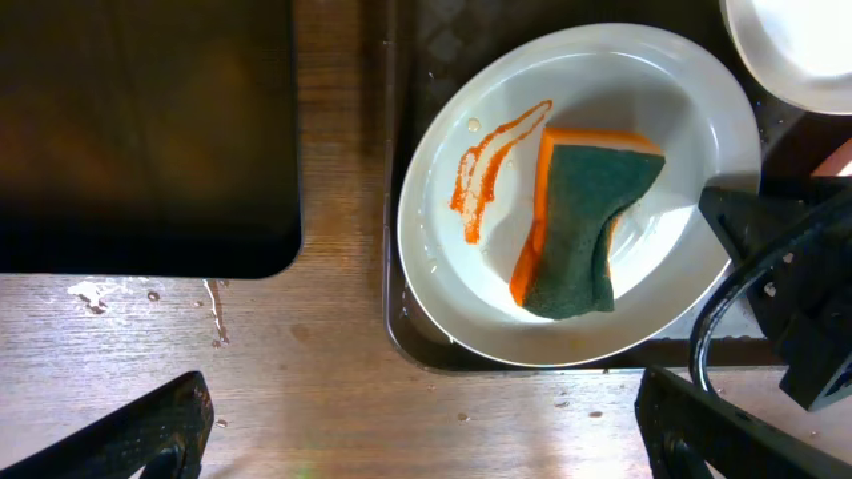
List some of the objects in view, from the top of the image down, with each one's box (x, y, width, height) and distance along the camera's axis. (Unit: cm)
- dark rectangular tray: [383, 0, 469, 373], 20.0 cm
- dark rectangular tray: [0, 0, 301, 278], 20.6 cm
- white plate: [720, 0, 132, 114], 20.9 cm
- white plate: [398, 24, 362, 342], 21.4 cm
- green and orange sponge: [510, 128, 154, 191], 20.4 cm

